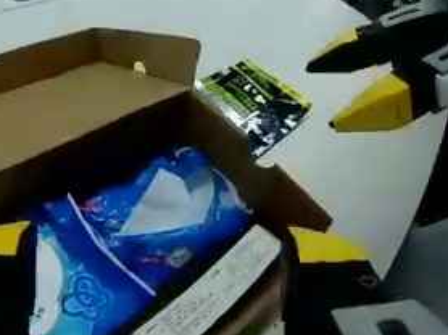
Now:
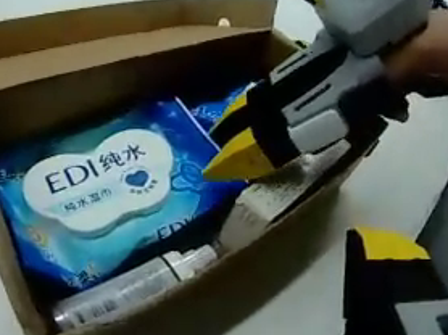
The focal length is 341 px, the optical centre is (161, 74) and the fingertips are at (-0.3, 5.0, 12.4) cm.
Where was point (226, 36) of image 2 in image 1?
[128, 112]
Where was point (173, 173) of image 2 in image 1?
[66, 293]
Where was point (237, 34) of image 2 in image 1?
[144, 106]
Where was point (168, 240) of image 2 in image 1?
out of view
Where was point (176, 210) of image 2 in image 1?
out of view
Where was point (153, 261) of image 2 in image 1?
out of view
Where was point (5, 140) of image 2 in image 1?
out of view
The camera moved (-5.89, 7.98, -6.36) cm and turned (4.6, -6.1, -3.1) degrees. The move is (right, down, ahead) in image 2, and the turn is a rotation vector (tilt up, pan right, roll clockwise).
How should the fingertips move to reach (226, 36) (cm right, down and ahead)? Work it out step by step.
Match in image 1: (128, 112)
Lens distortion: small
Without the rotation = (128, 112) rotated by (-4.6, 6.1, 3.1) degrees = (161, 139)
Disparity in y = 139 - 36 = 103 px
Pixels from centre = 139 - 74 = 65 px
Depth = (focal length * move down - pixels from centre * move ahead) / disparity = (341 * 7.98 - 65 * (-6.36)) / 103 = (2721.18 - (-413.4)) / 103 = 3134.58 / 103 = 30.4 cm
Right of the camera = (x - centre x) * depth / focal length = (226 - 161) * 30.4 / 341 = 5.8 cm
Down from the camera = (y - centre y) * depth / focal length = (36 - 74) * 30.4 / 341 = -3.4 cm
Offset = (right, down, depth) - fingertips = (5.8, -3.4, 30.4) - (-0.3, 5.0, 12.4) = (6.1, -8.4, 18.0) cm
Would closing now pinch that exact spot? no
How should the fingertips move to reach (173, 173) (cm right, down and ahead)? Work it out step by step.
Match in image 1: (66, 293)
Lens distortion: too large to triangulate
Depth by eye: about 23.3 cm
Right of the camera: about 0.9 cm
Down from the camera: about 7.0 cm
Offset = (right, down, depth) - fingertips = (0.9, 7.0, 23.3) - (-0.3, 5.0, 12.4) = (1.2, 2.0, 10.9) cm
Would closing now pinch that exact spot? no
